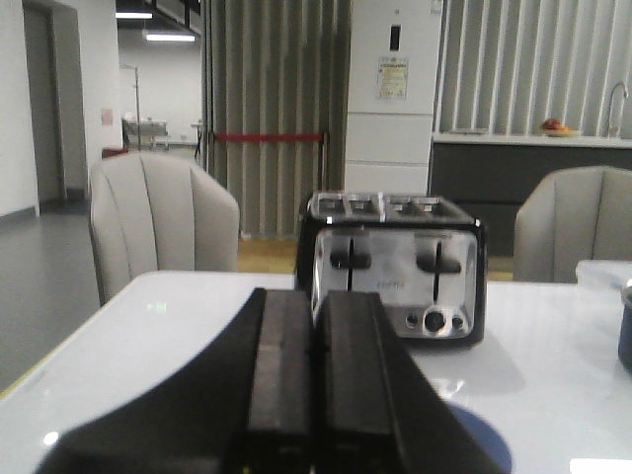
The surface at 588,240 from the surface at 607,314, distance (centimeters)? A rough figure will do. Format: JSON
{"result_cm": 103}

The surface at 210,291 from the surface at 599,432, distance (centimeters)? A rough figure will do. Format: JSON
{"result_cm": 60}

The surface at 153,307 from the surface at 162,160, distance (centimeters)? A rough figure will do. Format: JSON
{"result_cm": 94}

